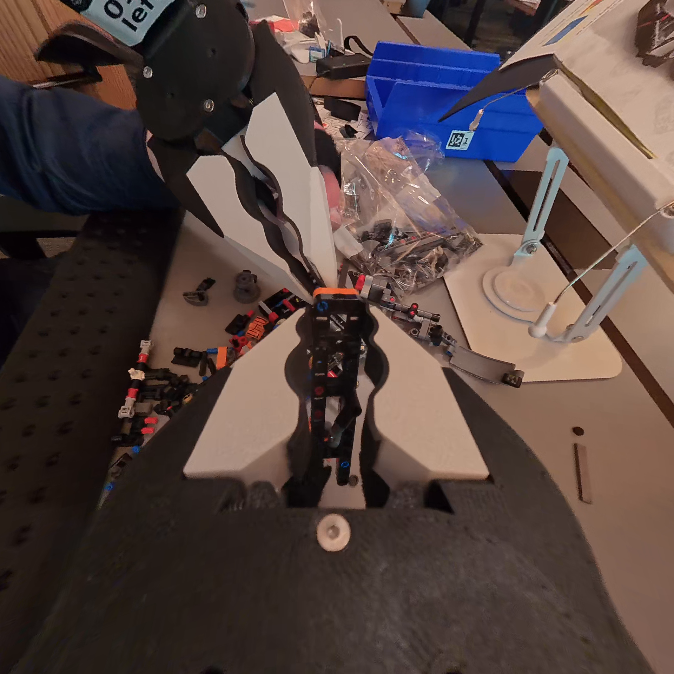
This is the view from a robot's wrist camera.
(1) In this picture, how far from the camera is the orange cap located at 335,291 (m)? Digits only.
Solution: 0.134
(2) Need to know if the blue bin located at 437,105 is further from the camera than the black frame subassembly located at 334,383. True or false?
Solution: true
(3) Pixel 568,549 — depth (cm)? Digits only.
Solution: 5.1
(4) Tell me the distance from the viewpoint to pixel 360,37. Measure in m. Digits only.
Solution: 0.818
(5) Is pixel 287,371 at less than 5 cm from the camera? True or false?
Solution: false
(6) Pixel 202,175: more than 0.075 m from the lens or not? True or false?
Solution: true
